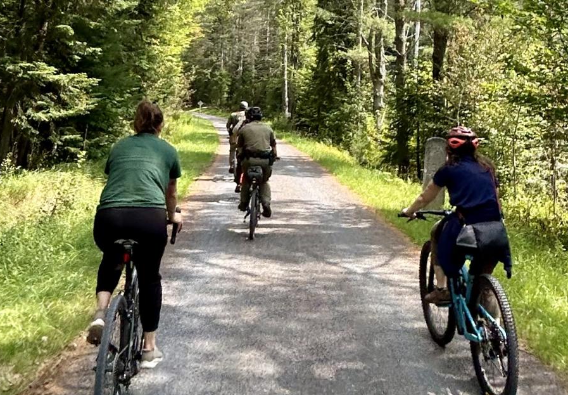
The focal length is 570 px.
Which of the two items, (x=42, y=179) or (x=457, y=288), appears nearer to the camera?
(x=457, y=288)

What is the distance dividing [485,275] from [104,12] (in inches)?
503

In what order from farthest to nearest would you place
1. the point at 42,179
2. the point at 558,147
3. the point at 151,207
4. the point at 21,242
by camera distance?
the point at 42,179
the point at 558,147
the point at 21,242
the point at 151,207

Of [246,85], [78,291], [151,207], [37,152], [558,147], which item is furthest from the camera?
[246,85]

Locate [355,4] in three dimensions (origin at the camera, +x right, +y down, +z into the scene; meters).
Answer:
(3.03, -8.09, 24.29)

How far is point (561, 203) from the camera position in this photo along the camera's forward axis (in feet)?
41.6

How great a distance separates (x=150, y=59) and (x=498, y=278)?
60.9ft

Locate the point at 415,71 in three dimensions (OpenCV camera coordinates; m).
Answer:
(3.76, -3.57, 16.33)

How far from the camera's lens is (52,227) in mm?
8149

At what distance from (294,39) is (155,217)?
125 feet

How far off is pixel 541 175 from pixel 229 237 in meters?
8.52

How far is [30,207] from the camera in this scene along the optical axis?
10.6 meters

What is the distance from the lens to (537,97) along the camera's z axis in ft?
28.4

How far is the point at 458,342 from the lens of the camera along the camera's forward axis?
4783mm

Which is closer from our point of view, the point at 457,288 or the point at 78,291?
the point at 457,288

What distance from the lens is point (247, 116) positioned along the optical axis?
9161 mm

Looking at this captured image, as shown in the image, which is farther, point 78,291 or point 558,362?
point 78,291

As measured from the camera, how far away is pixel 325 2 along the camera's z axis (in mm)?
27076

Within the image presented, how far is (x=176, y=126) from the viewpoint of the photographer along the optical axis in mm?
30805

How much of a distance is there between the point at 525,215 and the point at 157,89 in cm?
1832

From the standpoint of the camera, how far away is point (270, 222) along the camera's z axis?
32.2 feet

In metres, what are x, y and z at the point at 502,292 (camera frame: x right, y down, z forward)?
(1.47, 0.64, 3.78)

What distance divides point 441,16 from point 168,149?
10.6m
